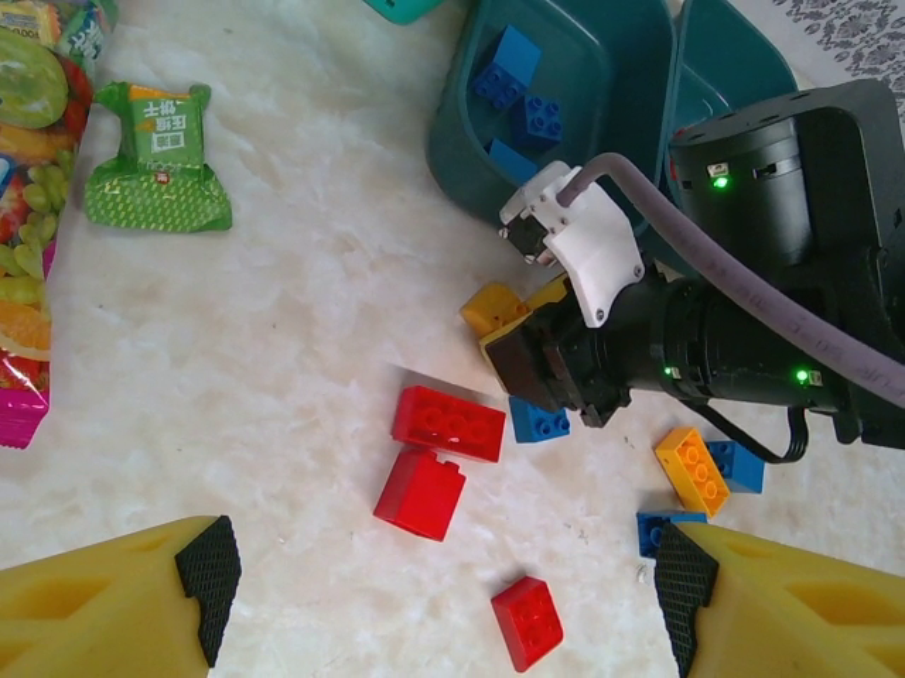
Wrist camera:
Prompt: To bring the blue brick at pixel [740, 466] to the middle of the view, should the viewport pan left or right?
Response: right

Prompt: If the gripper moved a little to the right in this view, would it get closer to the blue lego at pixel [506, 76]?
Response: yes

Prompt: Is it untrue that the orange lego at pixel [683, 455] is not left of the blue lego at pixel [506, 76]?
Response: no

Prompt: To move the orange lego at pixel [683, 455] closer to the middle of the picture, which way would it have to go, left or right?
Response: left

